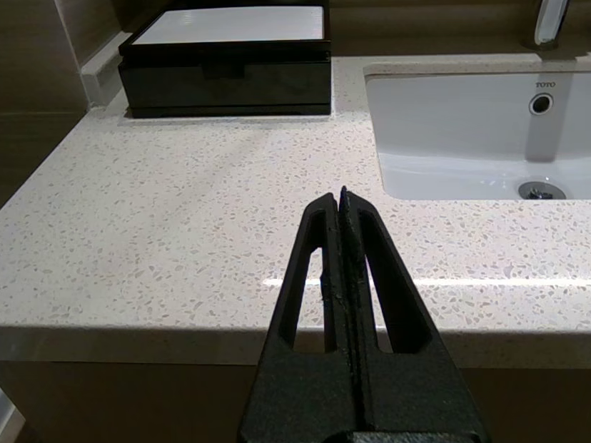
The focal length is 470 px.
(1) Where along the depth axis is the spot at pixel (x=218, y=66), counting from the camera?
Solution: Close to 46 centimetres.
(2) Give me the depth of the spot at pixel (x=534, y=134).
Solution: The depth is 64 centimetres.
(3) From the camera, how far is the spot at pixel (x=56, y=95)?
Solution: Roughly 52 centimetres.
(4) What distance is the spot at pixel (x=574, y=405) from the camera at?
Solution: It's about 32 centimetres away.
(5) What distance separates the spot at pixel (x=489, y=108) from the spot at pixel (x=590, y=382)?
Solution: About 42 centimetres.
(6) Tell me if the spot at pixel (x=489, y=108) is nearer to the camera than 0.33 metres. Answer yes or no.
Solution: No
